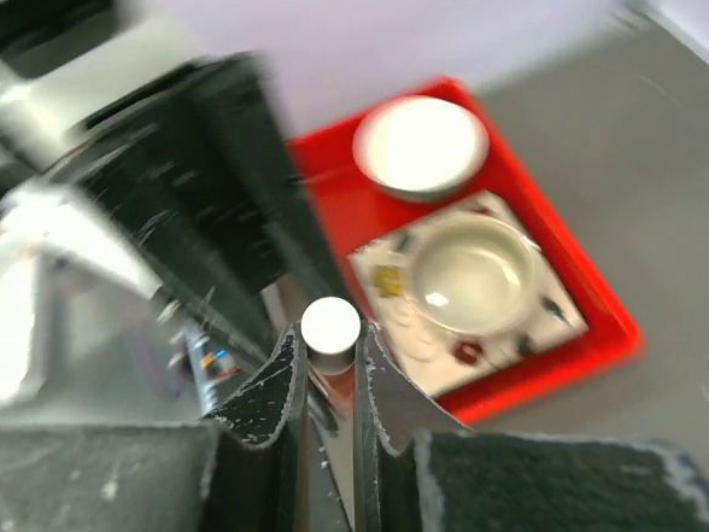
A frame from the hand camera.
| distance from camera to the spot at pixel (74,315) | 0.698 metres. |
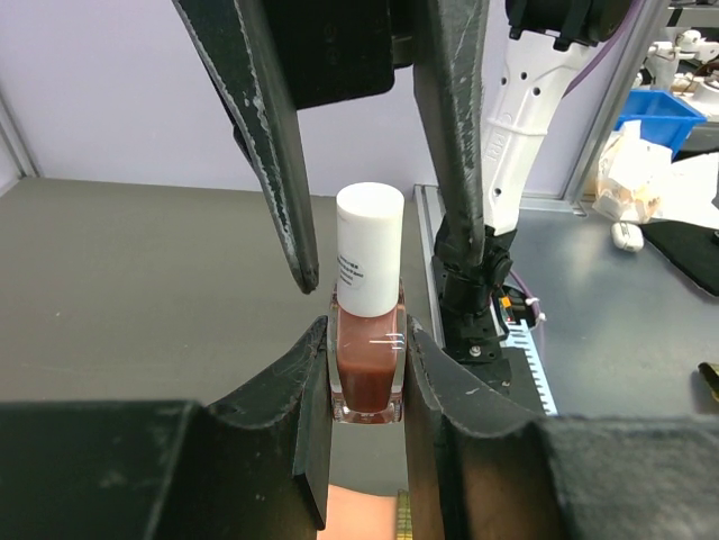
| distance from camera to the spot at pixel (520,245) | 0.715 metres. |
